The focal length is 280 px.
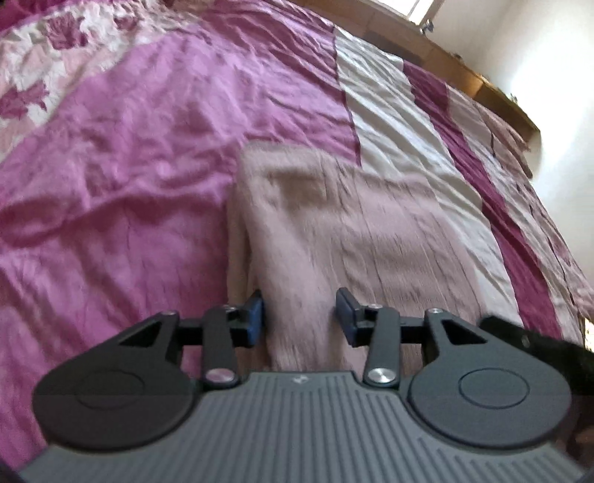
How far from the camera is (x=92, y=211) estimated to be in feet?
0.529

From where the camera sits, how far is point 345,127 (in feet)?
1.365

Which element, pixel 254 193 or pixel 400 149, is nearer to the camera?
pixel 254 193

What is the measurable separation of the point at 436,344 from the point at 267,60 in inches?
23.40

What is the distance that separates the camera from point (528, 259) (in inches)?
16.14

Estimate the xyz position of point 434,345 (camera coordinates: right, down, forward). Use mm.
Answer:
(40, 35, 70)

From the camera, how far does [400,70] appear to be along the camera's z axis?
0.798 m

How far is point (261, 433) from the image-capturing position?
42mm

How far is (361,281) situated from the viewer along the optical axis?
0.168 meters

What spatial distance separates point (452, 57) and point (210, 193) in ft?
8.515

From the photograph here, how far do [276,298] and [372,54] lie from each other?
0.920 metres

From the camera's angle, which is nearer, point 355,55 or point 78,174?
point 78,174

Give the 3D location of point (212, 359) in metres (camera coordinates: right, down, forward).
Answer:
(-0.024, 0.035, 0.065)

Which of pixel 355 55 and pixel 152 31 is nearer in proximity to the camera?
pixel 152 31

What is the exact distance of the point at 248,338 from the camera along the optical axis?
91 mm

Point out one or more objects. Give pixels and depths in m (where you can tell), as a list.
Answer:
- wooden ledge [464, 71]: 1.854 m
- striped bedspread [149, 149]: 0.233 m
- dusty-pink knitted garment [345, 230]

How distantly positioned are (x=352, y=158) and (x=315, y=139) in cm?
5.8

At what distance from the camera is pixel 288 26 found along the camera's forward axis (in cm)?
60.5
